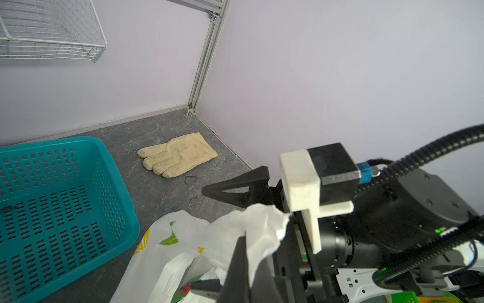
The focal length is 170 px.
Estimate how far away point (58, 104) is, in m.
0.438
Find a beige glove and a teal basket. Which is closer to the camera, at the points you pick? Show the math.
Beige glove: at (172, 158), depth ~ 56.6 cm
Teal basket: at (69, 224), depth ~ 35.4 cm
Compare the depths: 35.4 < 56.6
Answer: teal basket
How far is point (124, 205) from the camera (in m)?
0.330
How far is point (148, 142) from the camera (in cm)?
58.0
